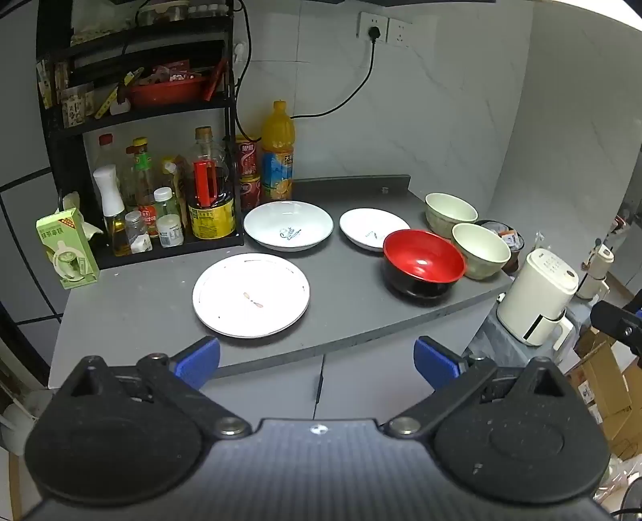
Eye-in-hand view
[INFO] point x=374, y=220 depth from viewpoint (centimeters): 72.6
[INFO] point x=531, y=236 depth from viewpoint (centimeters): 100.9
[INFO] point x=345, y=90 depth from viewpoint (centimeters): 68.2
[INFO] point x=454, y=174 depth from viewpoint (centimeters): 100.4
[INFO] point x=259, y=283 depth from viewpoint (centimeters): 53.1
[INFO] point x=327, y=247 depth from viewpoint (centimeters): 65.0
